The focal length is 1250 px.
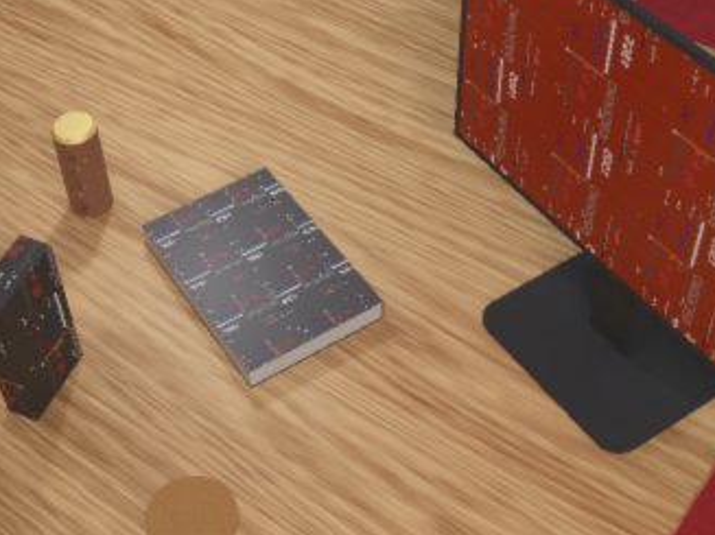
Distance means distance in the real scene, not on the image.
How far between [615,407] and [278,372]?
34.4 centimetres

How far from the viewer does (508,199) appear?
1493 millimetres

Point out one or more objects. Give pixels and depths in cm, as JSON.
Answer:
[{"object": "can", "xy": [81, 164], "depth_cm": 140.7}, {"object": "box", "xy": [27, 326], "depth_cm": 121.4}, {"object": "coaster", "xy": [191, 518], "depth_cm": 122.1}, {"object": "monitor", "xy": [670, 210], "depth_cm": 113.0}]

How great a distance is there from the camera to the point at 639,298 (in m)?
1.239

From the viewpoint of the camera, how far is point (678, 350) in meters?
1.339

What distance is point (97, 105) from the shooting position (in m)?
1.612

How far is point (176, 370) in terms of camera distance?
52.70 inches

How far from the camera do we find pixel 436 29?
5.573 ft

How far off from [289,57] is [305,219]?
0.324m

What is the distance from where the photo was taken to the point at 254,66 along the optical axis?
165.7 centimetres

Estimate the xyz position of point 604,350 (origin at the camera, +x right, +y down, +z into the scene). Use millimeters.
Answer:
(256, 85, 1339)

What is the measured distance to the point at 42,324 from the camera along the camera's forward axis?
1243mm

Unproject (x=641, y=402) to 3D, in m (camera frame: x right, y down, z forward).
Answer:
(0.283, 0.135, 1.297)
